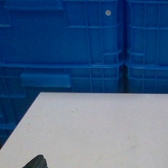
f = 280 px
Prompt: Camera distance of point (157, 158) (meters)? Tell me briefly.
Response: Approximately 0.390 meters.

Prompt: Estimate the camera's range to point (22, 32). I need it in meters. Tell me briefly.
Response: 0.562 meters, roughly.

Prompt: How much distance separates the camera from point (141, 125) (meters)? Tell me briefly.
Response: It's 0.467 meters away.

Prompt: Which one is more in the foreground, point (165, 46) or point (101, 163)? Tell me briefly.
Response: It's point (101, 163).

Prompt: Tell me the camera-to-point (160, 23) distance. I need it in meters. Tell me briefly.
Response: Maybe 0.510 meters.

